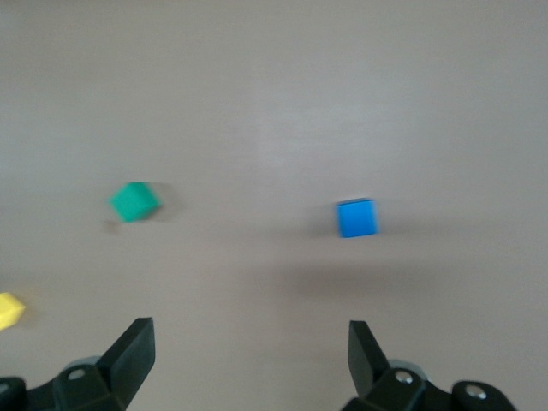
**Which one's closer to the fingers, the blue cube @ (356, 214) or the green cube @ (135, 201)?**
blue cube

